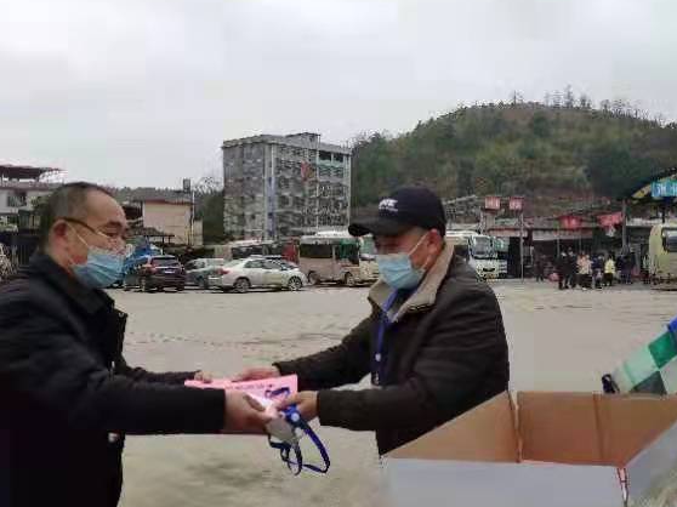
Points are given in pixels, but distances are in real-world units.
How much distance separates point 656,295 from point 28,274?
25.9m

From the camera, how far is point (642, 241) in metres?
42.6

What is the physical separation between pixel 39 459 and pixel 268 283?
89.4 feet

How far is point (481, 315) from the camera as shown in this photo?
2.00m

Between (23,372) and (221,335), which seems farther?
(221,335)

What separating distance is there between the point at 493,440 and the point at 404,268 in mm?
595

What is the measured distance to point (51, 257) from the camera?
1.78 metres

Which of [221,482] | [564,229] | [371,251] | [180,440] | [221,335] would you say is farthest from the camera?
[564,229]

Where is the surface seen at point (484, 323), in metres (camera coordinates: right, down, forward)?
(0.38, 0.18, 2.00)

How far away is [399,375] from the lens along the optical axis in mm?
2048

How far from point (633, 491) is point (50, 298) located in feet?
3.99

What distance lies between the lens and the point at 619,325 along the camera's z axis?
1401cm

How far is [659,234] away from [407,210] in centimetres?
3098

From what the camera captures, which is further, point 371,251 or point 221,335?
point 221,335

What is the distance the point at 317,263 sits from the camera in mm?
35846

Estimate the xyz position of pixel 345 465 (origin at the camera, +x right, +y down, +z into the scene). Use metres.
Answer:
(0.05, 1.44, 5.09)

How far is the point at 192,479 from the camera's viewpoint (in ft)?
15.5

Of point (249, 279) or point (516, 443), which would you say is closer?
point (516, 443)

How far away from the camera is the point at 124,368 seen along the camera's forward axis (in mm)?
2096

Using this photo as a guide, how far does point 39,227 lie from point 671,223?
106 feet

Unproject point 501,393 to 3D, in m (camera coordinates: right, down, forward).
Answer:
(0.42, 0.36, 1.95)

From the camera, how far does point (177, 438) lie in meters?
5.75

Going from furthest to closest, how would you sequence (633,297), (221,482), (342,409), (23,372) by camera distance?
1. (633,297)
2. (221,482)
3. (342,409)
4. (23,372)
